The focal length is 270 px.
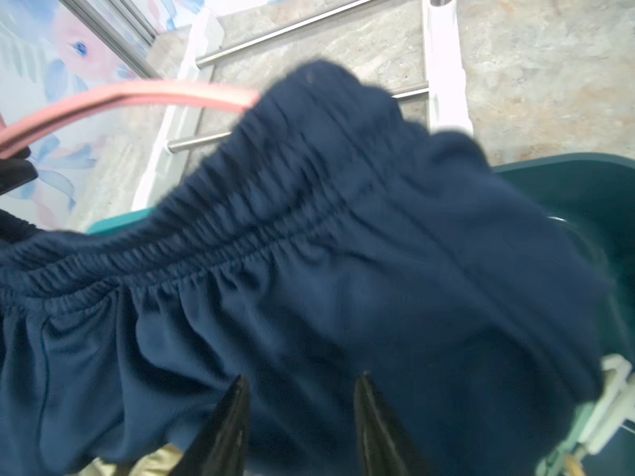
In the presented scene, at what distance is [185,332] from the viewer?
0.118 metres

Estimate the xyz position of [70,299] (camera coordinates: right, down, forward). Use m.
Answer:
(-0.115, 0.027, 0.120)

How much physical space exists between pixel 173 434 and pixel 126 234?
8.6 centimetres

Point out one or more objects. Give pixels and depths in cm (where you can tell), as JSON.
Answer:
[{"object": "dark green tub", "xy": [624, 214], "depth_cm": 19.2}, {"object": "navy shorts", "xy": [314, 267]}]

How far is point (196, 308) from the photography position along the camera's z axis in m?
0.117

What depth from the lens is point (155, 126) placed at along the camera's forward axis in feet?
1.635

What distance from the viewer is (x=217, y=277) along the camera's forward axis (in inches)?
4.63

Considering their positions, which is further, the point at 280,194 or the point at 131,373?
the point at 131,373

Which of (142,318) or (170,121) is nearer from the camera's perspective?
(142,318)

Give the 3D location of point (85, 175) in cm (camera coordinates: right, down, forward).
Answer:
(-53.0, -13.3, 58.9)

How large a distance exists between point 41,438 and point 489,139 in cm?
38.8

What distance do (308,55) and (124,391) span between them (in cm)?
44.3

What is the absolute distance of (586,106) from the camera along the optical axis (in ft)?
0.844

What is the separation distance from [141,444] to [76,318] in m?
0.062

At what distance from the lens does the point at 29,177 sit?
136mm

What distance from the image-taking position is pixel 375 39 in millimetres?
371

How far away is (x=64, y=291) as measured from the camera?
119 mm

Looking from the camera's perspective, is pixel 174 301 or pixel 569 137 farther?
pixel 569 137
